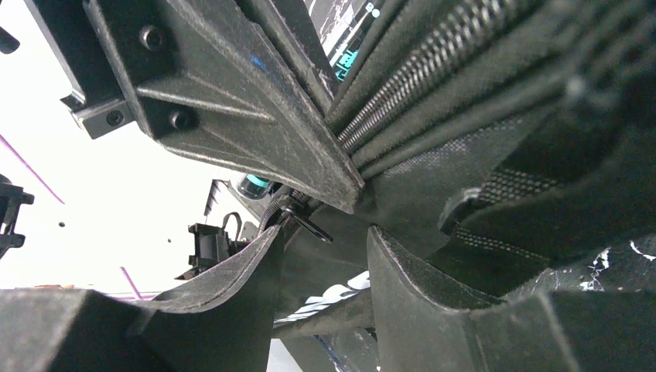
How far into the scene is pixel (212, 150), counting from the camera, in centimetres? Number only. 12.0
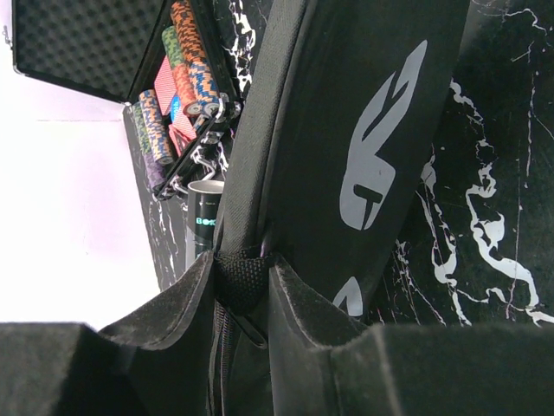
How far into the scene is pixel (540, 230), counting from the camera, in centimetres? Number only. 24.7
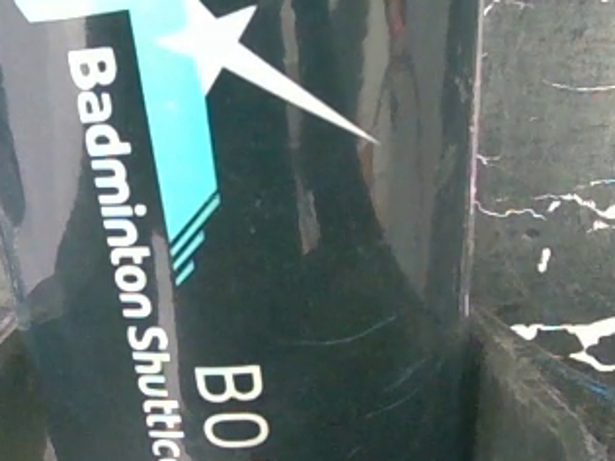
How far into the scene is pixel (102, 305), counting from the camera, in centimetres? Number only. 9.3
